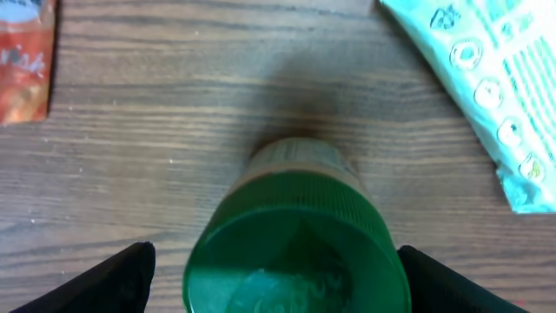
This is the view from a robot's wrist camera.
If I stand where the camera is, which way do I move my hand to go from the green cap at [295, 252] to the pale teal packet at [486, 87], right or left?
right
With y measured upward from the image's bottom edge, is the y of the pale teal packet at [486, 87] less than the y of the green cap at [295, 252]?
no
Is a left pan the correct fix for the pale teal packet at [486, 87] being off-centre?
no
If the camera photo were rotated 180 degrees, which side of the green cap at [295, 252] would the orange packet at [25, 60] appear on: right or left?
right
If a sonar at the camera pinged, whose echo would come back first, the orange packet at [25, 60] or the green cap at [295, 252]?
the green cap
